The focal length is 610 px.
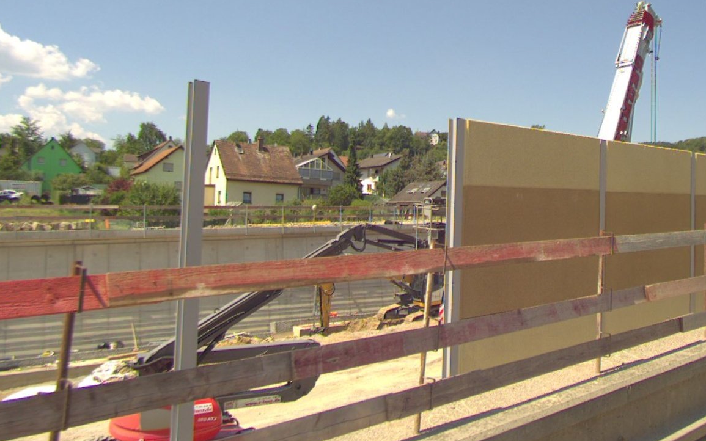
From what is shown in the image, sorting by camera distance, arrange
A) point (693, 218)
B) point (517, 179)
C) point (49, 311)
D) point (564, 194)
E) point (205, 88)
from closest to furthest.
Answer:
point (205, 88)
point (517, 179)
point (564, 194)
point (693, 218)
point (49, 311)

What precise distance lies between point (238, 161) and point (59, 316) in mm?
43781

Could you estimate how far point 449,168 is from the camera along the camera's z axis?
11.6 meters

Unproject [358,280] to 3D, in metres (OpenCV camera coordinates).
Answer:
(0.41, 3.35, 35.92)

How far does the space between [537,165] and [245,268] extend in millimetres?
21867

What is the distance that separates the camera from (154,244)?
2985cm

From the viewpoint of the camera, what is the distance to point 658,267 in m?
15.7

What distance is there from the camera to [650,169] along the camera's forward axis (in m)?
15.5

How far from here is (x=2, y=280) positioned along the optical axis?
2634 cm

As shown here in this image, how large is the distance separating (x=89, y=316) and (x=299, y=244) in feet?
35.2

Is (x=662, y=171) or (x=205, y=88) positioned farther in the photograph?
(x=662, y=171)

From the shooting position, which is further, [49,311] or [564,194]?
[49,311]

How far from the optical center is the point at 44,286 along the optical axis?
27127 mm

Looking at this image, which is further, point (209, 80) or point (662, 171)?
point (662, 171)

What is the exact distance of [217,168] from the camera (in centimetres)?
7037

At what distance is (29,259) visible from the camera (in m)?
27.0

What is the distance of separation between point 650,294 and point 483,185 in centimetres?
694

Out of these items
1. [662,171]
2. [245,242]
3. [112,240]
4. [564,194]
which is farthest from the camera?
[245,242]

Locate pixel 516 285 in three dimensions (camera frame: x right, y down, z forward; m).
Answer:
(3.40, 1.30, 12.33)

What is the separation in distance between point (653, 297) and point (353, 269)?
1736cm

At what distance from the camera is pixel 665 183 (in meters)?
16.0

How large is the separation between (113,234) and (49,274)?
2.84 m

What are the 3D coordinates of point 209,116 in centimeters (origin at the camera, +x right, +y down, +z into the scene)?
(-194, -138, 861)
